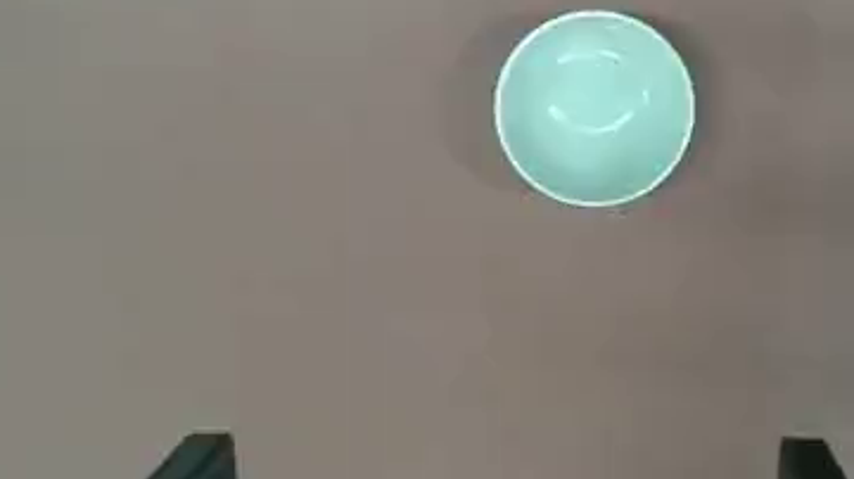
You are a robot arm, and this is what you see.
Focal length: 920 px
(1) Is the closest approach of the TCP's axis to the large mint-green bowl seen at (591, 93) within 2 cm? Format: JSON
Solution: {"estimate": false}
